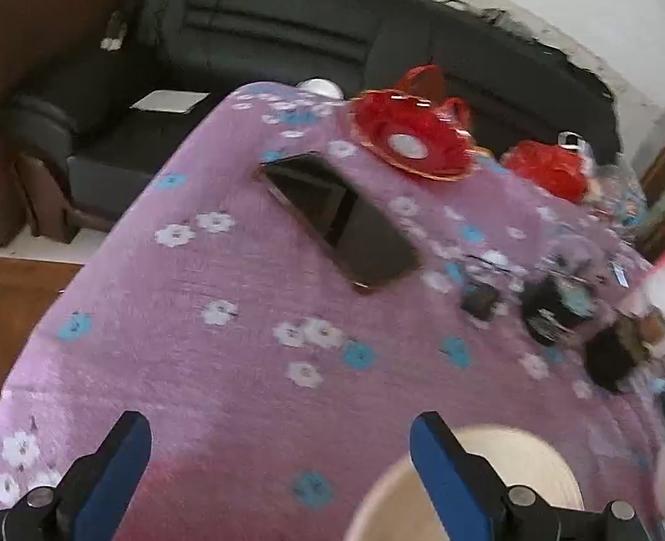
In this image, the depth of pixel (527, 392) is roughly 28.6 centimetres.
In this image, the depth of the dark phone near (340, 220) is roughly 33.3 centimetres.
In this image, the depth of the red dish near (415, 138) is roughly 47.3 centimetres.
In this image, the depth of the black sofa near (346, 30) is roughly 107.9 centimetres.
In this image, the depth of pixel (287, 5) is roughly 103.2 centimetres.
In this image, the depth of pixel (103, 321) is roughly 21.2 centimetres.
